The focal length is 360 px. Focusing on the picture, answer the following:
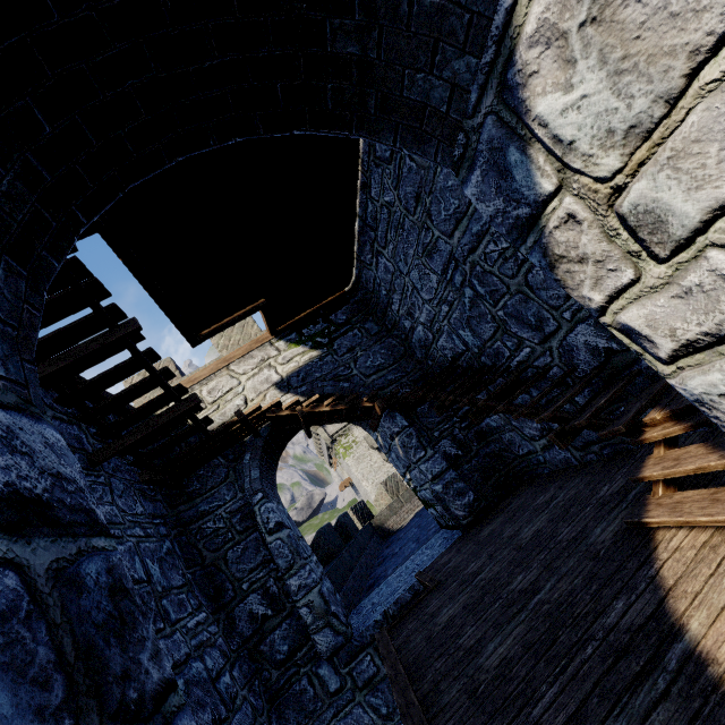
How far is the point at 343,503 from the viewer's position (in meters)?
79.9

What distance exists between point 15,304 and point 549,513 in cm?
566

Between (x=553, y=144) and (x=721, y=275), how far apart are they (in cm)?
101

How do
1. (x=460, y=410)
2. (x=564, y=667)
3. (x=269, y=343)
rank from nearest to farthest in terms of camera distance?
1. (x=564, y=667)
2. (x=460, y=410)
3. (x=269, y=343)

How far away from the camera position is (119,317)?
16.3ft

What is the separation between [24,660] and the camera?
36.2 inches

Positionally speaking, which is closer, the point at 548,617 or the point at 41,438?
the point at 41,438

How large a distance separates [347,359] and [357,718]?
6.39m

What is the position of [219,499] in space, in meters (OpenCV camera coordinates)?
(-2.80, 2.67, 7.09)

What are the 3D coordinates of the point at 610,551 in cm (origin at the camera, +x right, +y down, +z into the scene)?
(211, 161, 309)

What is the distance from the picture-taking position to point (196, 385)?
8016 millimetres

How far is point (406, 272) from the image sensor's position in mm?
6891

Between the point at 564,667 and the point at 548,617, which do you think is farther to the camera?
the point at 548,617

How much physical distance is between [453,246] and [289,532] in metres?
5.85

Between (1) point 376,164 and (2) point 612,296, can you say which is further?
(1) point 376,164

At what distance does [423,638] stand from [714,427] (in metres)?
3.88

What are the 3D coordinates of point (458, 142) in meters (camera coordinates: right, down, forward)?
(0.63, -1.45, 2.38)

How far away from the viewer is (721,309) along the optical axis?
1697mm

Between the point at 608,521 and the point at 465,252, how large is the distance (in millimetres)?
3717

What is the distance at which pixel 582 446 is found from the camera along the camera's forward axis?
548cm

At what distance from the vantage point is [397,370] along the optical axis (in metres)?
8.43

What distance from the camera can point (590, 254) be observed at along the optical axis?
81.3 inches

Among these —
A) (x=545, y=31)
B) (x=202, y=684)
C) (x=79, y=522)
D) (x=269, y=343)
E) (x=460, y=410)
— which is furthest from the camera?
(x=269, y=343)
